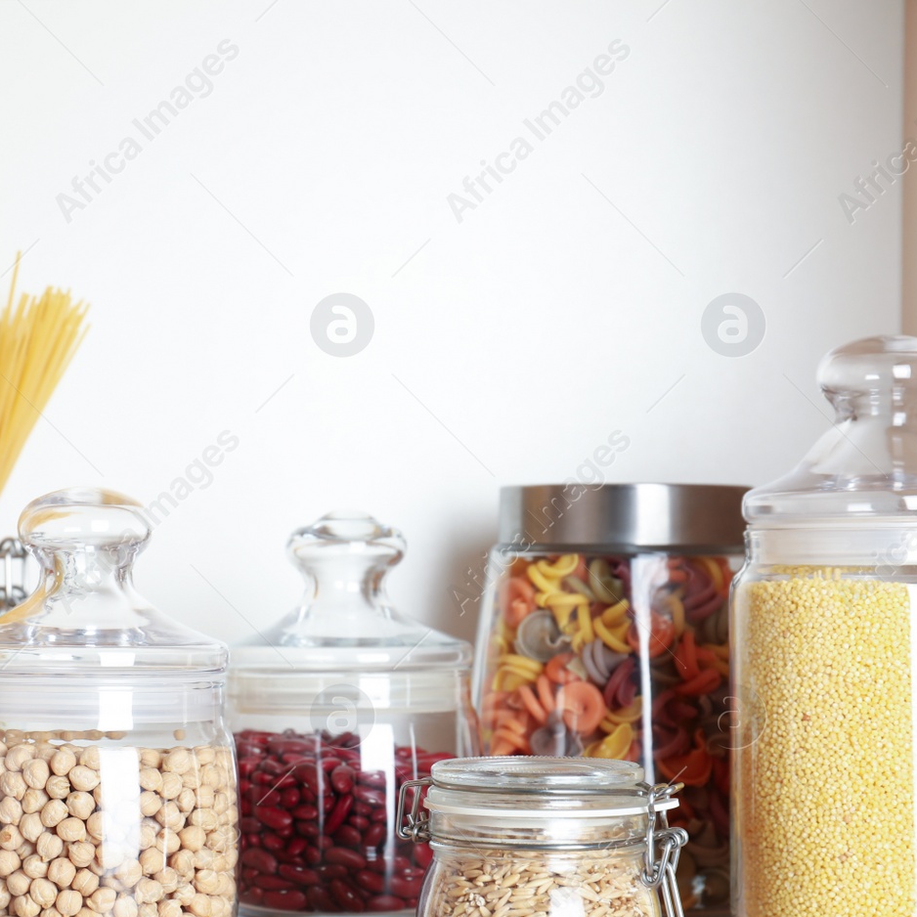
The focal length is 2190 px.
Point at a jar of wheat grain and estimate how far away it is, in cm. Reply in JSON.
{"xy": [544, 879], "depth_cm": 78.2}
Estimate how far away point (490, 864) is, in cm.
78.9
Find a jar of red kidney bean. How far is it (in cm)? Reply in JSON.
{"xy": [339, 740], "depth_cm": 90.5}
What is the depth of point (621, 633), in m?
0.930
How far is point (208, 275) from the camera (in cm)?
106.2
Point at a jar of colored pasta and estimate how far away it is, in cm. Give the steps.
Position in the image: (619, 644)
Opposite edges: (572, 482), (707, 914)
Size in the image = √((707 − 572)² + (914 − 482)²) = 453 px
Real size ≈ 19.3 cm
Depth = focal length × real size / size in the image = 2190 × 19.3 / 453 = 93.3 cm
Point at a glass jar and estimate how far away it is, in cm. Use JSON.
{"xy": [85, 766], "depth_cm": 80.8}
